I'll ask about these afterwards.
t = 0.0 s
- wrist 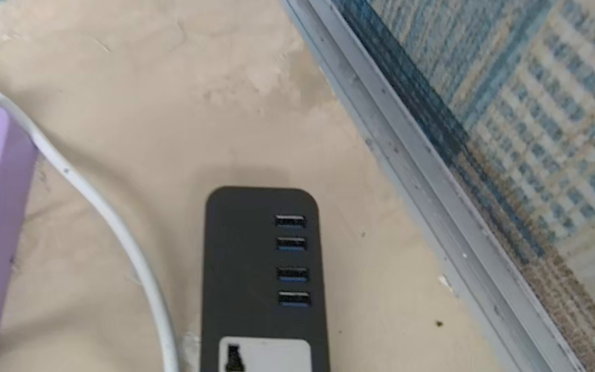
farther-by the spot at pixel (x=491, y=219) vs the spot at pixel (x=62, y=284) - 8cm
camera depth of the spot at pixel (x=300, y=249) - 19cm
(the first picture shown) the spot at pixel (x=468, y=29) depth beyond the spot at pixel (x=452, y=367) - 4cm
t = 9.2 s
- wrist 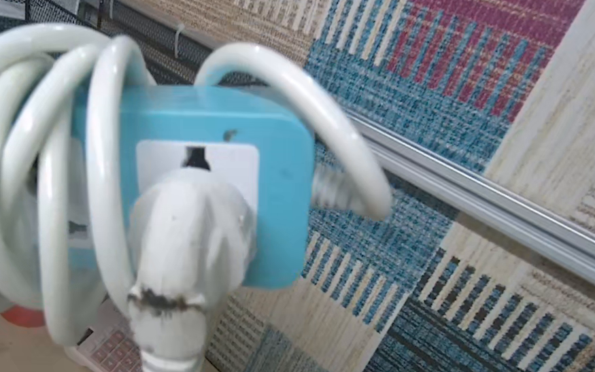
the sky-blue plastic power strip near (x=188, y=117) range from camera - 13cm
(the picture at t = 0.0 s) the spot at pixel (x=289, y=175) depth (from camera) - 24cm
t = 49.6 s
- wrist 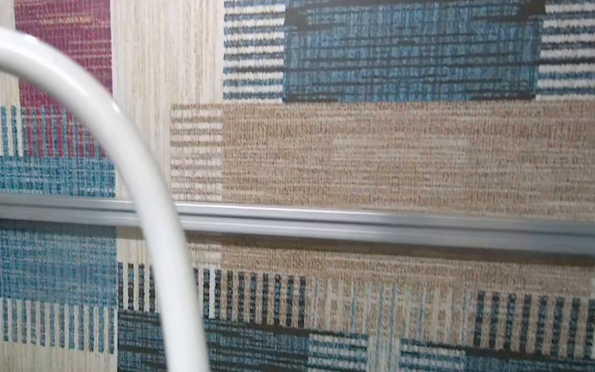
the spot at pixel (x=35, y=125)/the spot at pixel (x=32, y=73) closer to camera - the spot at pixel (x=32, y=73)
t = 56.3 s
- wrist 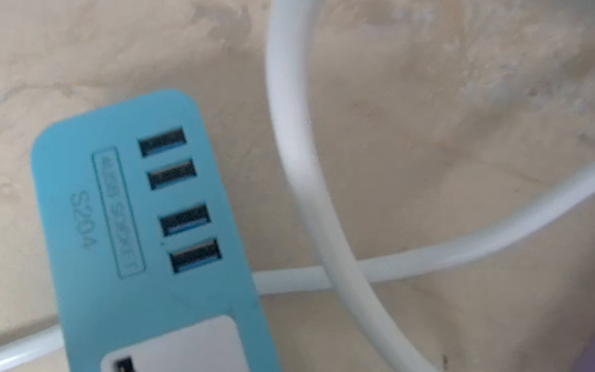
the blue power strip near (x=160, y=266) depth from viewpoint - 10cm
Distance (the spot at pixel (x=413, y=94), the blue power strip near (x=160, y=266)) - 11cm
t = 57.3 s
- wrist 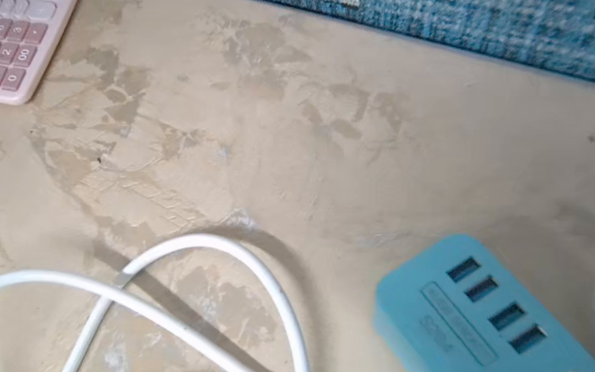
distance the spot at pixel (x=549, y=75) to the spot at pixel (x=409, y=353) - 17cm
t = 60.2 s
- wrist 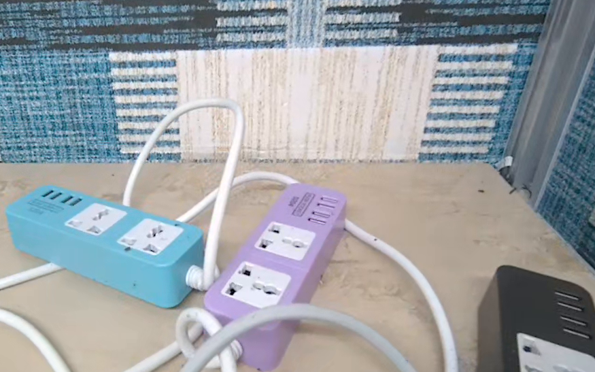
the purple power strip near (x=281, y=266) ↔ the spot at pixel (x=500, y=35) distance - 32cm
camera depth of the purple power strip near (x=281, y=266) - 30cm
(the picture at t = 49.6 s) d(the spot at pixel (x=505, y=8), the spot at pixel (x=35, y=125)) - 56cm
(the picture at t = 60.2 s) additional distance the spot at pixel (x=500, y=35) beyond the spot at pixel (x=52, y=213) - 17cm
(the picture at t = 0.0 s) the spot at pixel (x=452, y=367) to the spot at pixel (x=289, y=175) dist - 11cm
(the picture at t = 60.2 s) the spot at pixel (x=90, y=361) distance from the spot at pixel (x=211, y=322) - 11cm
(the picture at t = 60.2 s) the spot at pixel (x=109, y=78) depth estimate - 46cm
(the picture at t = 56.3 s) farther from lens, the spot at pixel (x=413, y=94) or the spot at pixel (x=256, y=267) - the spot at pixel (x=413, y=94)
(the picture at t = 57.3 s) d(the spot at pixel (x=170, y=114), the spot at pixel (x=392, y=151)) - 14cm
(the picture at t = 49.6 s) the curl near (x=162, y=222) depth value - 8cm
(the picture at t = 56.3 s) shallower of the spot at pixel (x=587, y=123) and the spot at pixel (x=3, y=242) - the spot at pixel (x=3, y=242)
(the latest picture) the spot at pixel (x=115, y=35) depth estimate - 44cm
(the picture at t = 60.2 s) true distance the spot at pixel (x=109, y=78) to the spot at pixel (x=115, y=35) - 4cm
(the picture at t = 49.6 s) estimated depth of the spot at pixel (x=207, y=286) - 57cm
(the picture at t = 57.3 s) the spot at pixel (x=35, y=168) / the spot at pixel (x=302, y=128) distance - 19cm
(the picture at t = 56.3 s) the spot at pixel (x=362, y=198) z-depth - 17cm
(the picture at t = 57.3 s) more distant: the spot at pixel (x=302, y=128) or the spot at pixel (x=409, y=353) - the spot at pixel (x=302, y=128)
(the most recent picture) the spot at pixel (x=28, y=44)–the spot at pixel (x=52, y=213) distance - 22cm
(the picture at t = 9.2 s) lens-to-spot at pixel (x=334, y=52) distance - 54cm
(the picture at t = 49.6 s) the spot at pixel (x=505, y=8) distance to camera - 52cm
